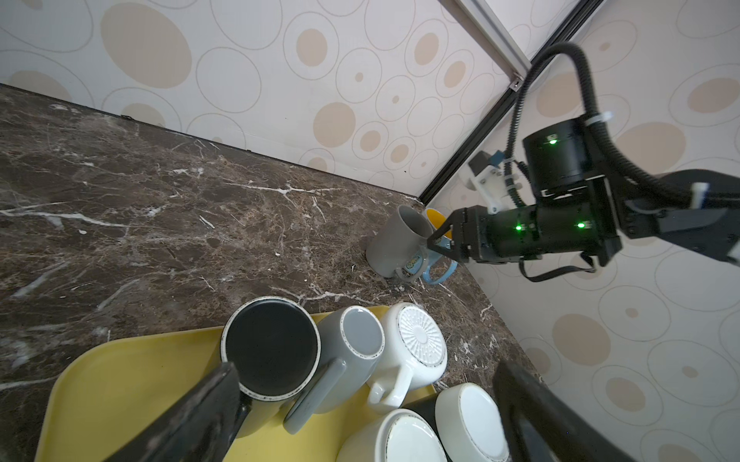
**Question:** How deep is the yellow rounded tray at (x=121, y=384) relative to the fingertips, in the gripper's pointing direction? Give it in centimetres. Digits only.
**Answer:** 8.0

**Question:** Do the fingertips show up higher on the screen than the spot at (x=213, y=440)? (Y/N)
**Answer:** Y.

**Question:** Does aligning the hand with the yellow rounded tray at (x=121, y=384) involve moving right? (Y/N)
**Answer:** N.

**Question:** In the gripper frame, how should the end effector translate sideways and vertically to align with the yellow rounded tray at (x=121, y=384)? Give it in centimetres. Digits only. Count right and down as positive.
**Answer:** (-20.1, 11.4)

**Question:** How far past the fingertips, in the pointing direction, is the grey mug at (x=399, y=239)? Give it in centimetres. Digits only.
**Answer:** 33.2

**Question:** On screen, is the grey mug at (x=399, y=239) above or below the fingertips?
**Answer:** Above.

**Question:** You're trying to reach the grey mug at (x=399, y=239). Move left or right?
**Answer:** right

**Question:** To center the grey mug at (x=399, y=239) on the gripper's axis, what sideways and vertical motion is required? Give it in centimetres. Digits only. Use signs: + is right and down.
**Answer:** (6.1, 12.4)

